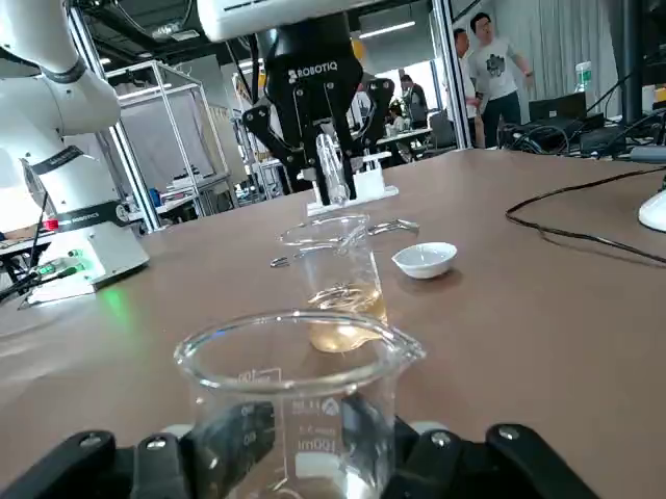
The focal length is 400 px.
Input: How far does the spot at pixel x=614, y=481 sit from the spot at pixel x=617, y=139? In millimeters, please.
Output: 894
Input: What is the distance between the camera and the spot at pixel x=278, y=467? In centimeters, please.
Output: 11.5
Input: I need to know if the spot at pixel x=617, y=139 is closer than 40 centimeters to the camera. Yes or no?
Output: No
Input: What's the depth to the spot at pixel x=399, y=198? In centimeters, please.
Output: 89.8
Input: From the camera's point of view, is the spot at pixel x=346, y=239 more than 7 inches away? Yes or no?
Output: Yes
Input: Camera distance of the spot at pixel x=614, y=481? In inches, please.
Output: 6.9
